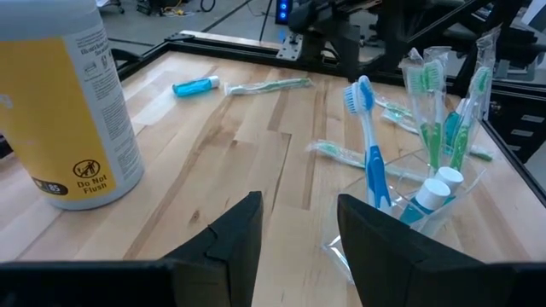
Which of the surface at 519,165 and the surface at 13,53 is the camera farther from? Tell me briefly.

The surface at 519,165.

Which of the surface at 385,117 and the surface at 456,94 is the camera farther from? Tell me briefly.

The surface at 456,94.

Which of the surface at 365,118 and the surface at 123,64 is the camera farther from? Tell me briefly.

The surface at 123,64.

